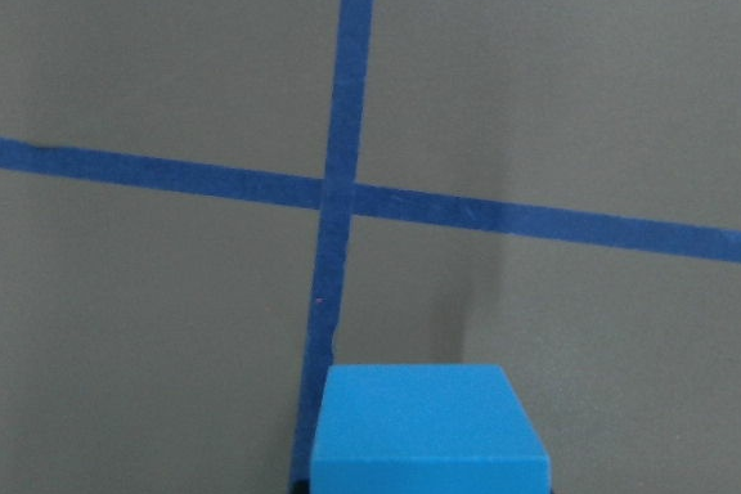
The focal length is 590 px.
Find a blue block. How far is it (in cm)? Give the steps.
Position in the image: (407, 430)
Edge pixels: (317, 431), (534, 431)
Size in pixels = 534 - 317 = 217 px
Physical size: about 4.6 cm
Distance from the camera = focal length * physical size / size in pixels = 590 * 4.6 / 217 = 12.5 cm
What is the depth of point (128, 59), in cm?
18.7
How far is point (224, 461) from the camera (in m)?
0.199
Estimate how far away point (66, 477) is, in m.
0.201
